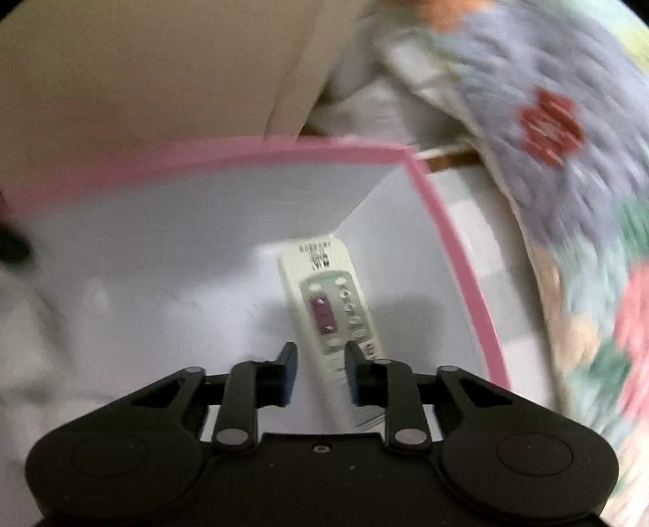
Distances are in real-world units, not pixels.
point-to-point distance the spot at pixel (424, 54)–the spot at pixel (505, 63): 6.3 cm
farther from lens, the spot at pixel (290, 84) or the spot at pixel (491, 212): the spot at pixel (491, 212)
the spot at pixel (336, 360) depth estimate: 16.9 cm
the spot at pixel (405, 221) observed depth: 15.1 cm
camera-to-spot at pixel (424, 54) distance: 15.9 cm
